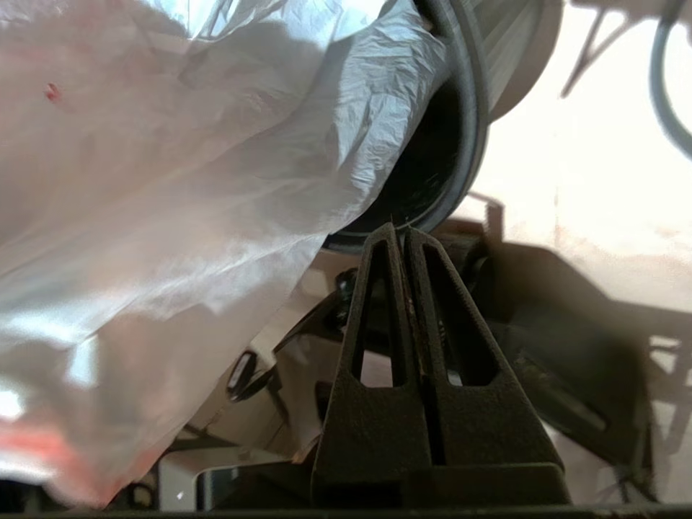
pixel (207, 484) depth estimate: 46.4 centimetres.
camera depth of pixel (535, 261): 60.8 centimetres.
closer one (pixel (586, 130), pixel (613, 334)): Pixel (586, 130).
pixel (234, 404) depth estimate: 55.5 centimetres.
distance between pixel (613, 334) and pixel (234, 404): 50.4 centimetres.
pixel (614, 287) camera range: 57.0 centimetres.
